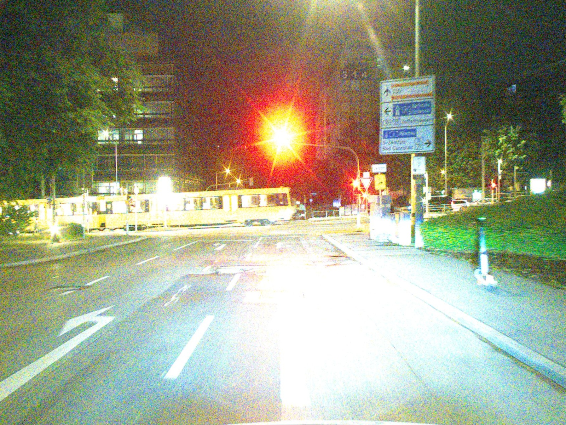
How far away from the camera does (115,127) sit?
21324 millimetres

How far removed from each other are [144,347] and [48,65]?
13997 millimetres

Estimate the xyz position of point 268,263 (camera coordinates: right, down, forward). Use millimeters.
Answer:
(-409, 1414, 16594)

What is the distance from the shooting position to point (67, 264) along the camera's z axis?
17.9 meters

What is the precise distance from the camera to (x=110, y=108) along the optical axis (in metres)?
21.1

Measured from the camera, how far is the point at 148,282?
1263 centimetres

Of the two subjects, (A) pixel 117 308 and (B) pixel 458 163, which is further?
(B) pixel 458 163

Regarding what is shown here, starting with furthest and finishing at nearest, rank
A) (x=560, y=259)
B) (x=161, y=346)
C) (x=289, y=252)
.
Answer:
(x=289, y=252)
(x=560, y=259)
(x=161, y=346)

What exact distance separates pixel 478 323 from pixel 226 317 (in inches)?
136

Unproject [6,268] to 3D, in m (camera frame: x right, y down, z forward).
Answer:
(-7.98, 1.55, 16.92)

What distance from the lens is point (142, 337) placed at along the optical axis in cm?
698

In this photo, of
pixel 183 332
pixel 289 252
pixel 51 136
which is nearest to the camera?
pixel 183 332

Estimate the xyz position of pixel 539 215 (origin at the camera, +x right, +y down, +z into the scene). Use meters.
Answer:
(6.28, 0.06, 13.72)

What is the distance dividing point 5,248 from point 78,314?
52.3 feet

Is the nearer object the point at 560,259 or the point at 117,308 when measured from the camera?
the point at 117,308

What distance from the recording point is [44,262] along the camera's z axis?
731 inches

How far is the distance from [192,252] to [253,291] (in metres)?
10.5

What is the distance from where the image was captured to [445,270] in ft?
41.8

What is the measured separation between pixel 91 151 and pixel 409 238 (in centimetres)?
1260

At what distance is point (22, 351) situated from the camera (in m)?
6.47

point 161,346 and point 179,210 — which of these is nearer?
point 161,346

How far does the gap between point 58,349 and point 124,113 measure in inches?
623

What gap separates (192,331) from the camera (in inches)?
287
